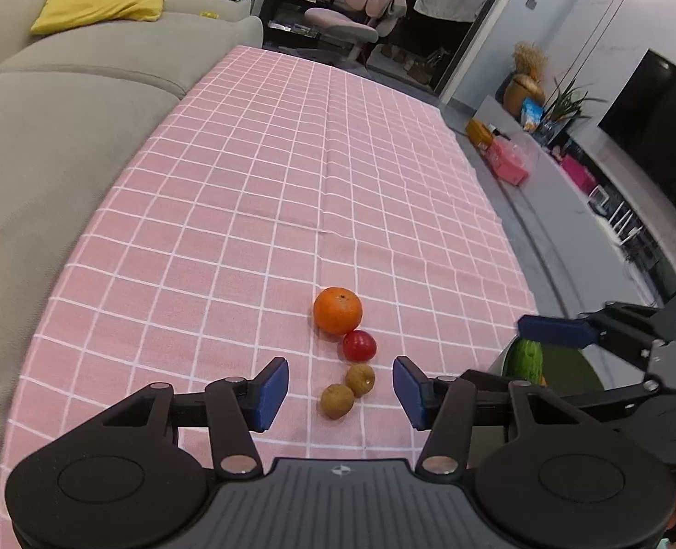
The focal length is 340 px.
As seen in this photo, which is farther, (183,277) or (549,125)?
(549,125)

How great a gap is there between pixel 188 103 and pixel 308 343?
448mm

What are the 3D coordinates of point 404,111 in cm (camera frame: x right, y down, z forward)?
(16.6, -41.2, 78.8)

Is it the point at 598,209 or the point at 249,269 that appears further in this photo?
the point at 598,209

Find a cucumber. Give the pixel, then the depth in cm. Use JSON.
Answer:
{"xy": [525, 360], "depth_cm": 26.6}

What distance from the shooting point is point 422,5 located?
2.429 metres

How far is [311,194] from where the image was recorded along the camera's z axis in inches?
16.67

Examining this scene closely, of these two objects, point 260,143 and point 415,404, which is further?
point 260,143

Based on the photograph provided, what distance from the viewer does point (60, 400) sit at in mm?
177

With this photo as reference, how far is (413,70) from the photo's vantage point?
2945 mm

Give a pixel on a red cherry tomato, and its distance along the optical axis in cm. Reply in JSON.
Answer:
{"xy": [360, 345], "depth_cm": 28.4}

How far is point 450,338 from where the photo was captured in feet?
1.167

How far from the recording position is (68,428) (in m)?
0.168

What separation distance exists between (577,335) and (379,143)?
0.516 meters

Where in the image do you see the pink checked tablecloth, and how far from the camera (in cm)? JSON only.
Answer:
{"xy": [247, 197], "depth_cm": 37.9}

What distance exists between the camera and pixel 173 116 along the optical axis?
440 mm

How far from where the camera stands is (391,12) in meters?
1.627

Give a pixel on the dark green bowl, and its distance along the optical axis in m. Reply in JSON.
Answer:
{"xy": [569, 372], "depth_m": 0.307}

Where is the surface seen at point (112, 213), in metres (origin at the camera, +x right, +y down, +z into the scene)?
(-0.233, -0.065, 0.296)

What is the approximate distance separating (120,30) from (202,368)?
3.101 ft

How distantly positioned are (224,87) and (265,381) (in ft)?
2.030
